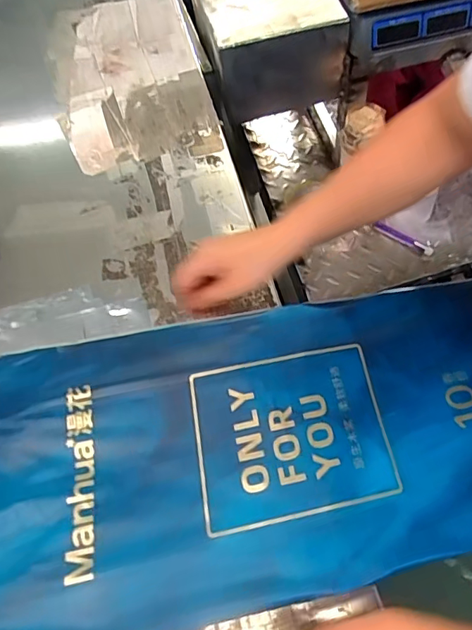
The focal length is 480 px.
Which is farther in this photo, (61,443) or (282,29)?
(282,29)

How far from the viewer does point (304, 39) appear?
0.666m

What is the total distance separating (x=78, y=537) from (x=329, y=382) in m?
0.217

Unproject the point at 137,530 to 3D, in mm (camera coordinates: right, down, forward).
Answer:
(-69, 153, 375)

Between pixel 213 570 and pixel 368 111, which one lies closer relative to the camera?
pixel 213 570

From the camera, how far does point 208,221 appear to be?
612 mm

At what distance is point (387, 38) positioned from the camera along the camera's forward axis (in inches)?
26.94

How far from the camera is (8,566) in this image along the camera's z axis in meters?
0.372

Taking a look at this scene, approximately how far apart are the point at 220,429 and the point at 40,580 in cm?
15.3

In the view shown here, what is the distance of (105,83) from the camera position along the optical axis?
718mm

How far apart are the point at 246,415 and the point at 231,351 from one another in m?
0.055

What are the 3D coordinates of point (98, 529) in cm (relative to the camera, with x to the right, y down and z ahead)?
(-9.6, 15.2, 37.8)

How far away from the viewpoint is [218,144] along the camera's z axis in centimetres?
66.4

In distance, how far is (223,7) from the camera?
683 mm

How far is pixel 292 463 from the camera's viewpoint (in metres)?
0.384

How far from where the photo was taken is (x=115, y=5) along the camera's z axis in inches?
31.37

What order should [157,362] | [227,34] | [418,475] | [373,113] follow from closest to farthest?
[418,475]
[157,362]
[227,34]
[373,113]

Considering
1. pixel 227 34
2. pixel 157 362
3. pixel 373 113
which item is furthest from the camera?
pixel 373 113

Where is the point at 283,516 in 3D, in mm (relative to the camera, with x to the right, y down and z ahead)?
(37, 146, 368)

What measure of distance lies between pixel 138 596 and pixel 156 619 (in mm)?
18

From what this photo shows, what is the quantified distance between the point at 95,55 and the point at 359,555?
0.767m

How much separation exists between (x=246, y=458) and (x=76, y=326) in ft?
0.897

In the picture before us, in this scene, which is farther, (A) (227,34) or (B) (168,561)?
(A) (227,34)
